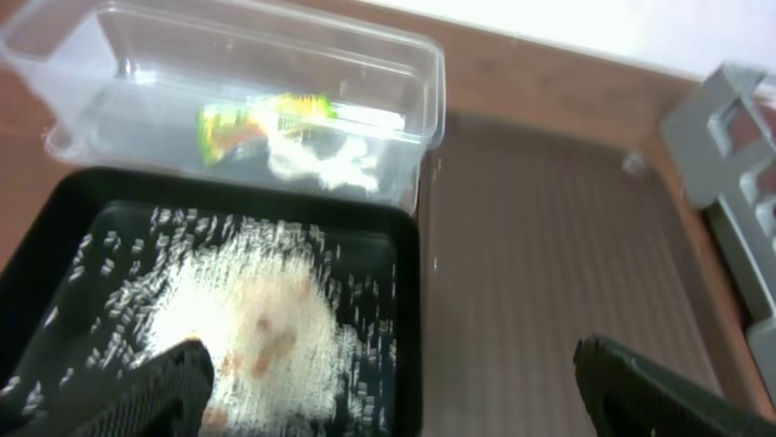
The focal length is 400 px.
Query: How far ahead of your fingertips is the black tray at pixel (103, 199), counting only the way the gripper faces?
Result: 21.9 centimetres.
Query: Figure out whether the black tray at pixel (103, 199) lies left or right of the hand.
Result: Left.
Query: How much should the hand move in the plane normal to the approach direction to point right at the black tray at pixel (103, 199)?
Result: 23.2 centimetres to the left, 5.3 centimetres down.
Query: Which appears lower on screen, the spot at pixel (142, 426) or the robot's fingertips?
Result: The spot at pixel (142, 426).
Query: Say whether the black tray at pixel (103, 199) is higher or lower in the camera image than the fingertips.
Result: Higher.
